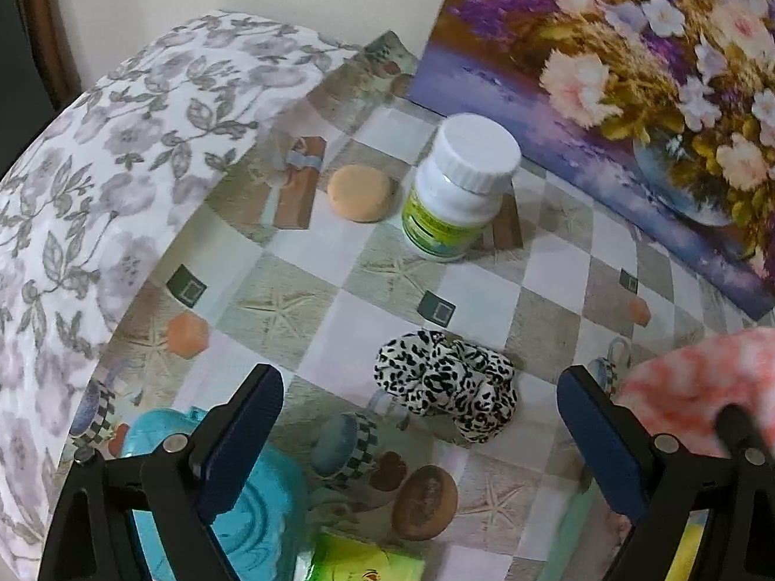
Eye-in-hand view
[request] Between the flower painting at column 654, row 61 and the round orange puff at column 359, row 192, what's the distance? Answer in a sentence.
[reply] The Euclidean distance from the flower painting to the round orange puff measures 295 mm.
[request] Would the round orange puff go between two walls 40 mm apart?
[reply] No
[request] How do the green packet and the teal case compare, which is closer to the camera? Answer in a sentence.
[reply] Weighing the green packet against the teal case for camera distance, the nearer is the teal case.
[request] Along the viewing direction, how far away is the white pill bottle? Answer in a sentence.
[reply] The white pill bottle appears at a camera distance of 200 mm.
[request] What distance separates the flower painting from the camera? Answer in a sentence.
[reply] The estimated depth of the flower painting from the camera is 236 mm.
[request] Find the distance between the black-and-white leopard-print scrunchie and the camera. Answer in a sentence.
[reply] The black-and-white leopard-print scrunchie has a depth from the camera of 200 mm.
[request] Find the depth of the round orange puff. Answer in a sentence.
[reply] Seen from the camera, the round orange puff lies at a depth of 265 mm.
